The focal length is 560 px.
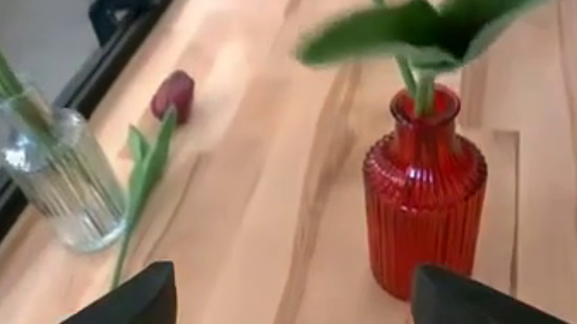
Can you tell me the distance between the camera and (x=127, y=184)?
16.92 inches

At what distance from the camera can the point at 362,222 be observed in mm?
372

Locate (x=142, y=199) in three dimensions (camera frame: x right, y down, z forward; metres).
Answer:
(-0.110, 0.028, 0.410)

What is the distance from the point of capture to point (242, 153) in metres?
0.436

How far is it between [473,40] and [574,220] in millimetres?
247

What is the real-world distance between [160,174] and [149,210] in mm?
34

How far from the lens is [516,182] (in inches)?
14.77

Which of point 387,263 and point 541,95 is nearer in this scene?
point 387,263

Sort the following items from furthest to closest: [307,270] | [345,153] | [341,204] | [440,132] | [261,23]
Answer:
[261,23]
[345,153]
[341,204]
[307,270]
[440,132]

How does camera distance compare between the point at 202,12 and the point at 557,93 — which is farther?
the point at 202,12

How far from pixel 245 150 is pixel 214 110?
0.199 feet

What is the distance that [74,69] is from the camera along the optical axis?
2184 mm

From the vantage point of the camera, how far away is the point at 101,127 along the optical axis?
488 mm

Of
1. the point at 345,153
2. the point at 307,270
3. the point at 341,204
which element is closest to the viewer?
the point at 307,270

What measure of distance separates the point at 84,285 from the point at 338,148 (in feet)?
0.684

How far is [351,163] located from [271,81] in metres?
0.128

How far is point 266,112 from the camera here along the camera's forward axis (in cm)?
46.8

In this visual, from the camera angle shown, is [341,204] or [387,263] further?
[341,204]

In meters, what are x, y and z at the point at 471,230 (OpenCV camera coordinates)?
(0.090, 0.034, 0.281)

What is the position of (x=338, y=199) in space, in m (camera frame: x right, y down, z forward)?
(0.033, 0.027, 0.388)

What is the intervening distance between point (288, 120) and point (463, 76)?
14.4 centimetres

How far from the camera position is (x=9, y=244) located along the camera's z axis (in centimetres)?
40.5

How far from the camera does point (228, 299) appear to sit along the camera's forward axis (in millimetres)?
344
